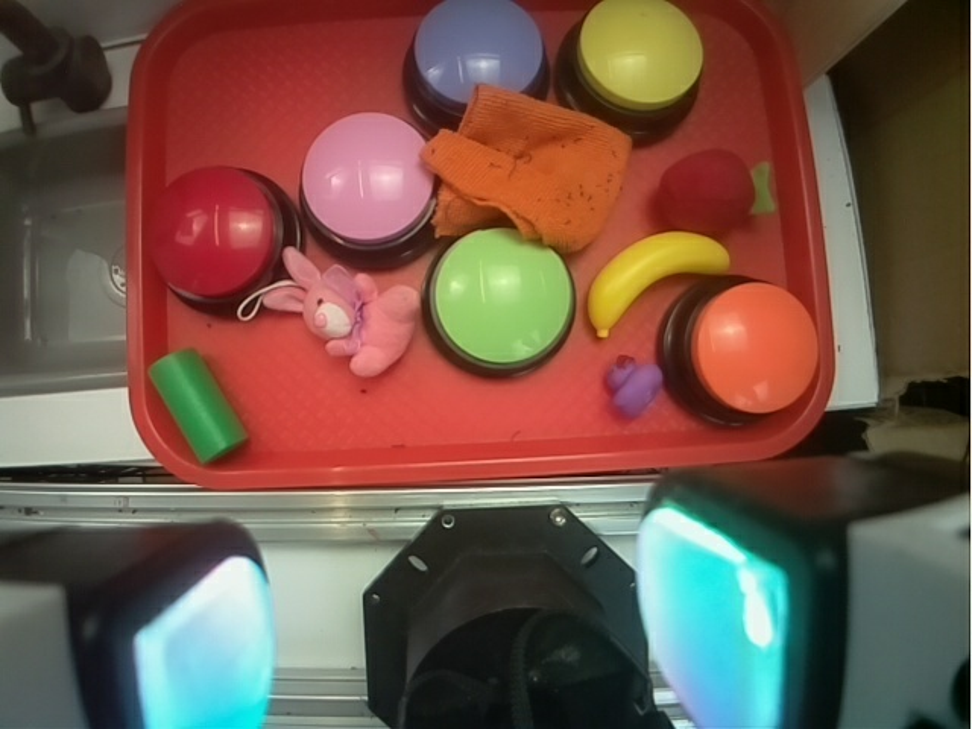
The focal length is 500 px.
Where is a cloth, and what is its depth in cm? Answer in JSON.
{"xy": [532, 163], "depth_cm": 27.9}
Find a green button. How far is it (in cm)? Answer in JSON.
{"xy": [503, 298], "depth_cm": 26.4}
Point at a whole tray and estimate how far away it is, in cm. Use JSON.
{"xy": [289, 439], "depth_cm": 28.6}
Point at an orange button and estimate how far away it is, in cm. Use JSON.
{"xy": [752, 345], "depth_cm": 25.9}
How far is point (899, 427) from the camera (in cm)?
28.7
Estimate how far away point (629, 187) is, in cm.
29.3
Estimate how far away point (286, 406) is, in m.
0.286
